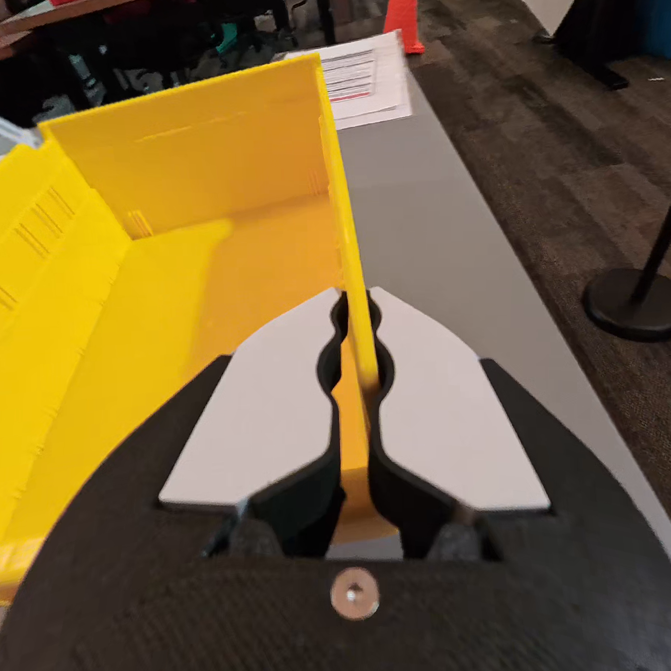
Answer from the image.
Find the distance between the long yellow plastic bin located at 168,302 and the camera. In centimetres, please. approx. 28.7 centimetres
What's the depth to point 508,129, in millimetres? approx. 1717 millimetres
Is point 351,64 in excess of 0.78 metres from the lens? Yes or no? no
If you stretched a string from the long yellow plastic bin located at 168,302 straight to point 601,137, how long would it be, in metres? approx. 1.893 metres
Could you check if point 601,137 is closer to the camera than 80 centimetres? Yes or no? no
